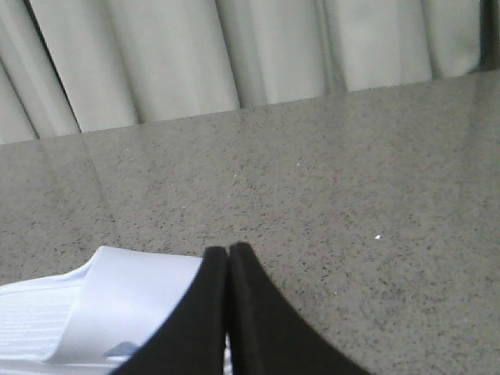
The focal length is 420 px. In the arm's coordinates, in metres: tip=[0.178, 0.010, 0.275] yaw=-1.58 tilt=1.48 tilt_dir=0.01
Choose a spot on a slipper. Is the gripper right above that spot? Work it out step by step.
Slipper: at (82, 321)
Going straight down, the gripper lands: below the picture
Gap right in the picture ≈ -0.111 m
Gap up in the picture ≈ 0.099 m
Picture right, in the arm's axes = (cos(yaw), sin(yaw)) = (cos(-1.58), sin(-1.58)) = (-0.009, -1.000)
Picture up, in the arm's axes = (-sin(yaw), cos(yaw)) = (1.000, -0.009)
Move = gap right · picture right + gap up · picture up = -0.111 · (-0.009, -1.000) + 0.099 · (1.000, -0.009) = (0.100, 0.110) m
Target = tip + move = (0.178, 0.010) + (0.100, 0.110) = (0.278, 0.120) m
Length of the move = √(0.100² + 0.110²) = 0.149 m
Lined up (within 0.02 m)? 0.149 ≥ 0.02, so no
